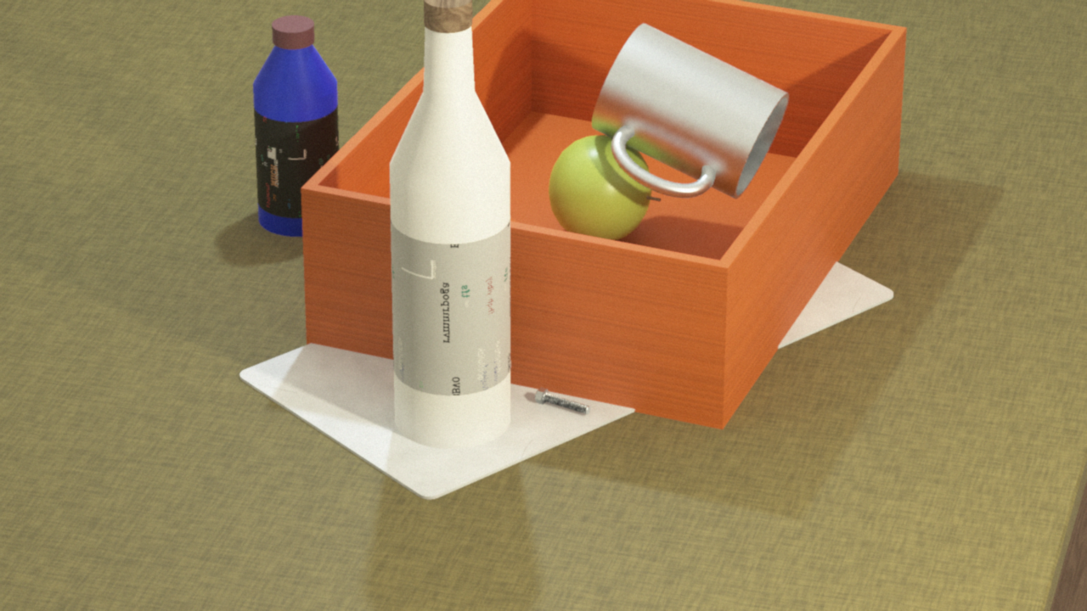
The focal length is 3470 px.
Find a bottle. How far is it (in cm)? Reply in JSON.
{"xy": [450, 251], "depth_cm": 217.6}
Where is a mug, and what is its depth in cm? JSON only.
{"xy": [687, 115], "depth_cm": 241.5}
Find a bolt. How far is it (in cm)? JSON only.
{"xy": [560, 401], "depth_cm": 228.7}
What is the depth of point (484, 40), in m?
2.559
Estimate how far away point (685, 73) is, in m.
2.422
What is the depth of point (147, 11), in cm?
285.4
